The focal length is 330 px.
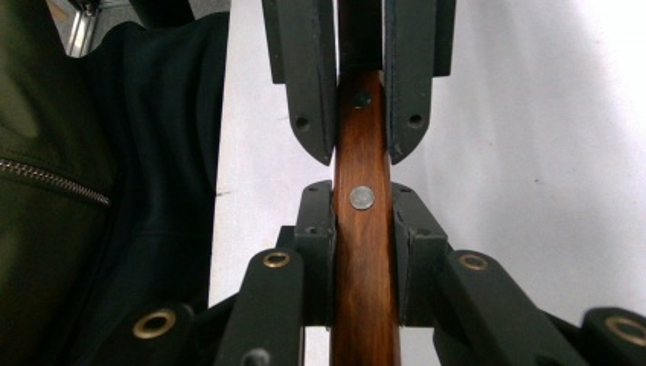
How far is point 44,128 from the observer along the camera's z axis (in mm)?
174

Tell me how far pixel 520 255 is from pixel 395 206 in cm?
7.4

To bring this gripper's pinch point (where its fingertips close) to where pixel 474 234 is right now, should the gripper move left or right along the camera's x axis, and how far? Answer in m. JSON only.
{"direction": "right", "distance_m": 0.048}

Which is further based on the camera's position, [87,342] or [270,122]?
[87,342]

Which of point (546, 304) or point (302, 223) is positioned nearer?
point (302, 223)

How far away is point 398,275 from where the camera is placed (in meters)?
0.07

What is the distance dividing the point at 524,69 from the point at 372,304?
0.444ft

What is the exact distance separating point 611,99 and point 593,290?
0.08m

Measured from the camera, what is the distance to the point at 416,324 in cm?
6.4

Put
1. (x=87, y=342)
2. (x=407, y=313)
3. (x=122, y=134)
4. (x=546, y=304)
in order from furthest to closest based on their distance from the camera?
1. (x=122, y=134)
2. (x=87, y=342)
3. (x=546, y=304)
4. (x=407, y=313)

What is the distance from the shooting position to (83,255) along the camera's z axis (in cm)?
19.9

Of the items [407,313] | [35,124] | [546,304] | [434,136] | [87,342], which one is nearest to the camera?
[407,313]

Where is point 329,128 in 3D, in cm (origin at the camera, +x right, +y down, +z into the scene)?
(0.2, -1.3, 7.9)

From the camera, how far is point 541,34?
14.9 cm

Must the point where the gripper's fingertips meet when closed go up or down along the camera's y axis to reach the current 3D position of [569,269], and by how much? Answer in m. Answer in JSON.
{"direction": "down", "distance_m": 0.024}

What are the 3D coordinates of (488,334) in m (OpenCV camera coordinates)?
(0.020, 0.019, 0.041)

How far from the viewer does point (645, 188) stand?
0.12 metres

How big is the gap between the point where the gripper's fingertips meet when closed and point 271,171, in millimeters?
46

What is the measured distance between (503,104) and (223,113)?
0.413 ft

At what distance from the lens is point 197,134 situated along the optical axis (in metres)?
0.23

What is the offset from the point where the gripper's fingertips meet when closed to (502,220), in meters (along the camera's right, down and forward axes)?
(0.059, 0.008, 0.012)

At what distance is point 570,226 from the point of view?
120 mm

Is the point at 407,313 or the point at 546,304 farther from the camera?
the point at 546,304

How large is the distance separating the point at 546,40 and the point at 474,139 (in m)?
0.06

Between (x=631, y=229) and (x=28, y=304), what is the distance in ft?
0.91

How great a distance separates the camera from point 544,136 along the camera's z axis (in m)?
0.13

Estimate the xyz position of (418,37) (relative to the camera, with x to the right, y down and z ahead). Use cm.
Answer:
(1.9, -2.9, 6.5)
